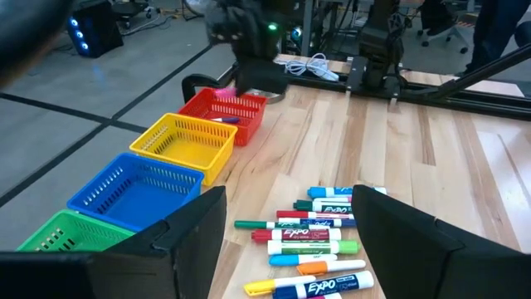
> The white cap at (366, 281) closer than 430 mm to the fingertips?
yes
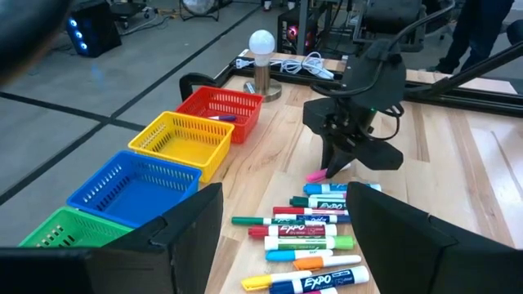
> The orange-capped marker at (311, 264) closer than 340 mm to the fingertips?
yes
